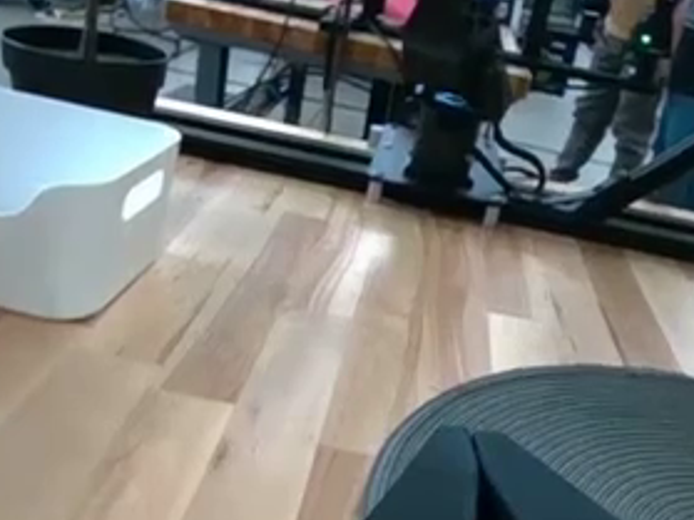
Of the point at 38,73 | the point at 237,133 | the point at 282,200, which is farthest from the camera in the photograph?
the point at 237,133

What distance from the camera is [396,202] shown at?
748 millimetres

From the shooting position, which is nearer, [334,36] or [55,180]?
[55,180]

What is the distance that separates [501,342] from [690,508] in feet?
0.569

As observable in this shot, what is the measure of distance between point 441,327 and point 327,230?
6.27 inches

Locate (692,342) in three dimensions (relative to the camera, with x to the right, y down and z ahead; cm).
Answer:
(25.4, 6.0, 57.1)

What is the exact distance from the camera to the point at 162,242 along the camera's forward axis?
53.5 centimetres

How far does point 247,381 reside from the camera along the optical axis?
42.3 centimetres

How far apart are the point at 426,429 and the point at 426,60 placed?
0.379 meters

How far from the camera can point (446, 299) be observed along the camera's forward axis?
1.851 feet

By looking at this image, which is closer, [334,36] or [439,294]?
[439,294]

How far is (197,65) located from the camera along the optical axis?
6.567ft

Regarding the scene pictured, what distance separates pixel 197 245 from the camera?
1.884ft

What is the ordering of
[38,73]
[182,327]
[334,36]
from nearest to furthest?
[182,327], [38,73], [334,36]

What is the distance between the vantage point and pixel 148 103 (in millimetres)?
644

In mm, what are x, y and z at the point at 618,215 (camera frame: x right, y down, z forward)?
(261, -43, 762)

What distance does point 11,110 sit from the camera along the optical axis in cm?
54.2

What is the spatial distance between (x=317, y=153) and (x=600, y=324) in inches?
13.78

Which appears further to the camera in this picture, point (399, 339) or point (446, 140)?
point (446, 140)

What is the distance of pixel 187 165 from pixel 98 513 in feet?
1.503

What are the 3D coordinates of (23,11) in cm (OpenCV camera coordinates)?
(-148.3, -113.8, 394.5)

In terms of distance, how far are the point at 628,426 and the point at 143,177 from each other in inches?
12.02

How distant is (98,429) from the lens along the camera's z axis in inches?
14.35
